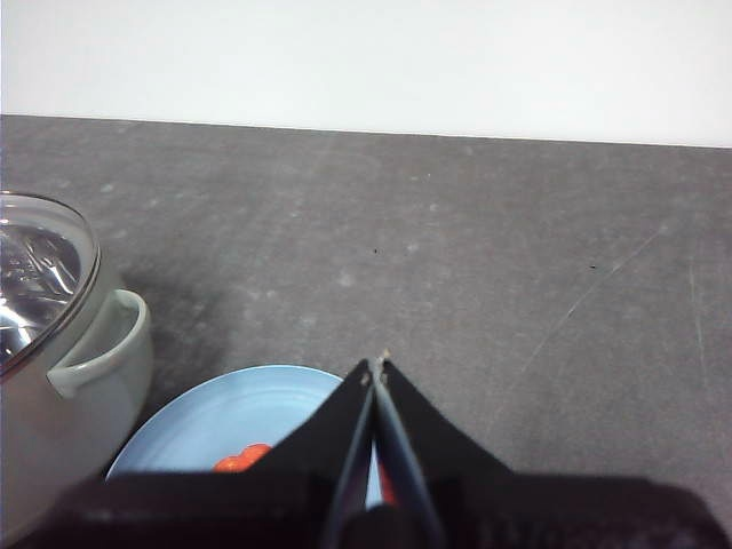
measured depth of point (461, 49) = 69.4 centimetres.
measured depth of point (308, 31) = 70.9 centimetres.
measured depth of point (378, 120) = 77.3 centimetres.
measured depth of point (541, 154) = 71.0 centimetres.
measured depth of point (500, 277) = 52.0 centimetres.
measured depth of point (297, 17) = 70.0 centimetres.
